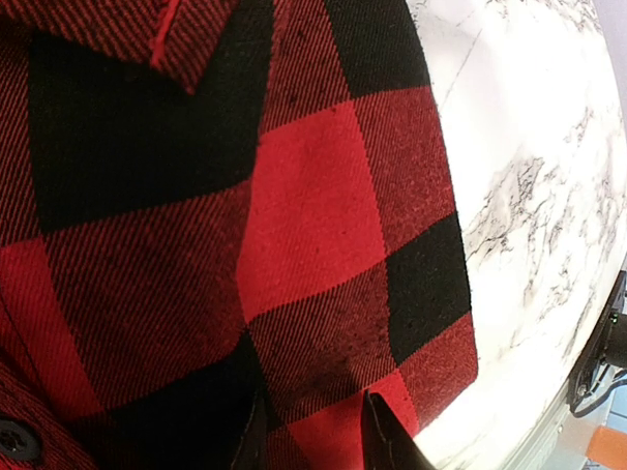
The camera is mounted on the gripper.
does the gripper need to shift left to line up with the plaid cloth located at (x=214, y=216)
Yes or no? Yes.
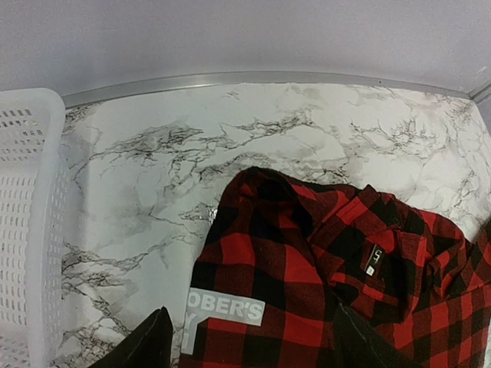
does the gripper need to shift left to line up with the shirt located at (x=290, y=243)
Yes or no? No.
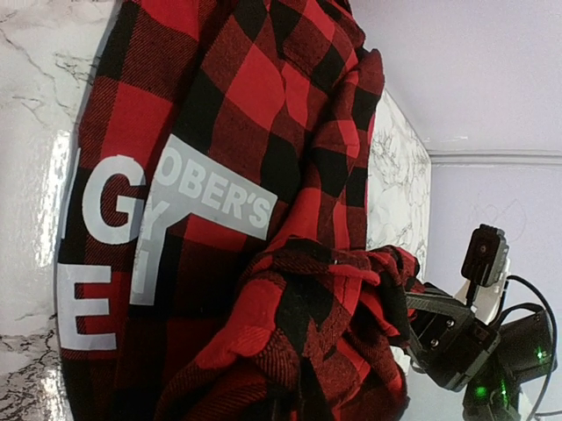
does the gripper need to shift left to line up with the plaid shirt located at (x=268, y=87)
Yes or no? Yes.
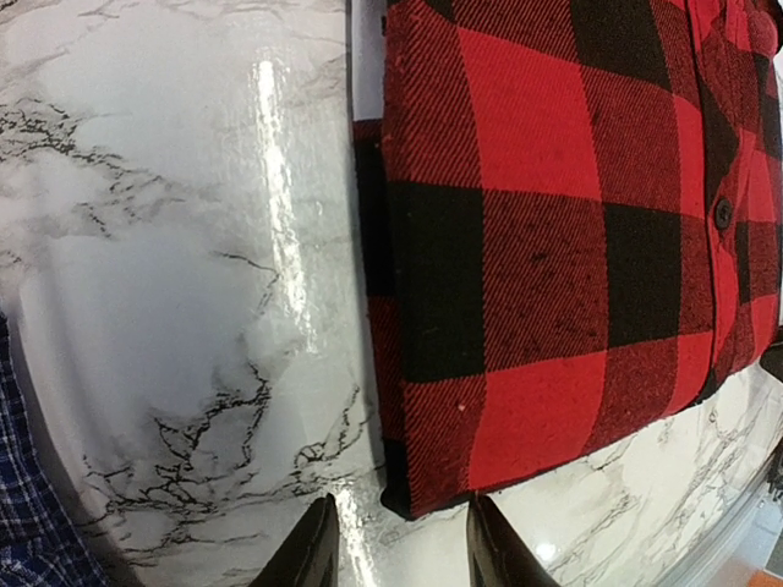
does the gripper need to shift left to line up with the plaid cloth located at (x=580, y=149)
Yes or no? No.
